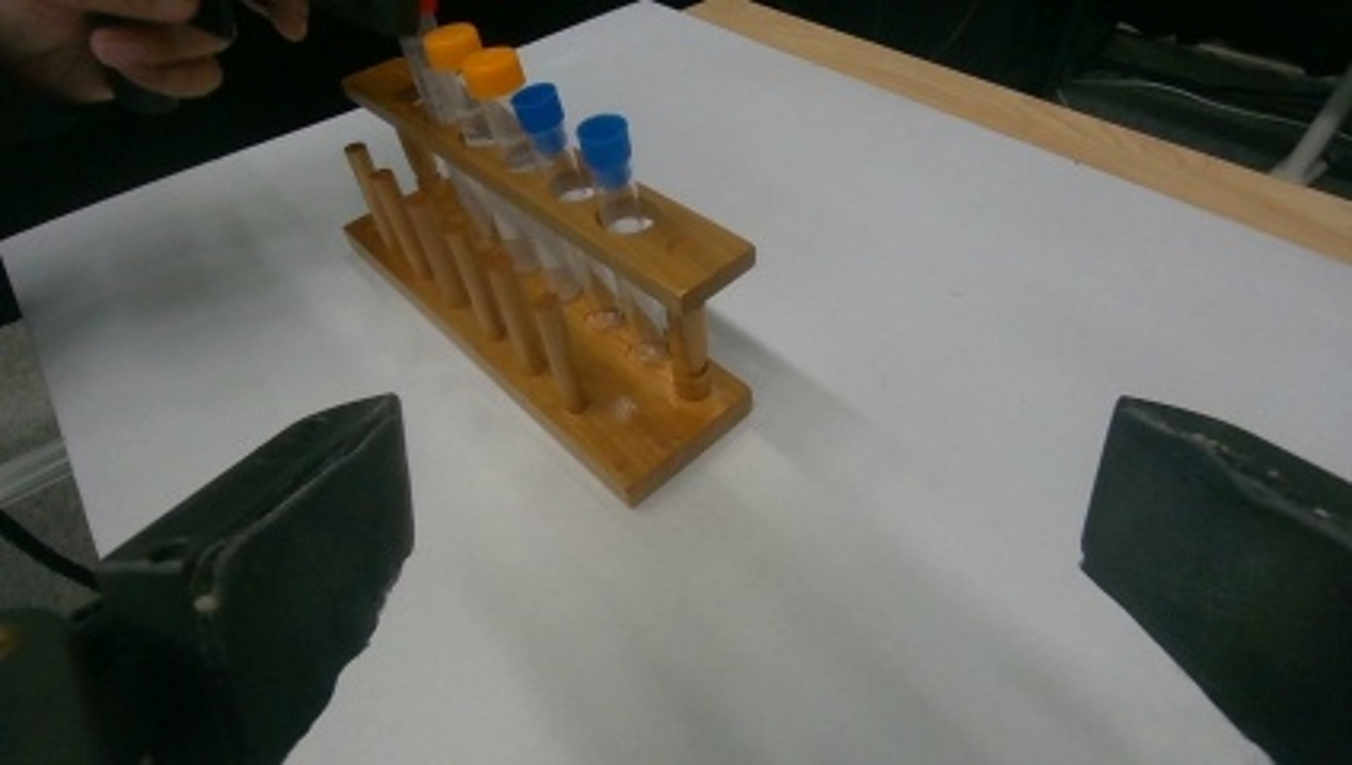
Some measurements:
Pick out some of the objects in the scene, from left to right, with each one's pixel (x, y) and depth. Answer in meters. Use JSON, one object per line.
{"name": "test tube with orange cap", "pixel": [492, 74], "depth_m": 0.243}
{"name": "test tube with blue cap", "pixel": [540, 113], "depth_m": 0.231}
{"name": "test tube with blue cap", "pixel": [604, 138], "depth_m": 0.211}
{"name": "wooden test tube rack", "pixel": [632, 422], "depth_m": 0.272}

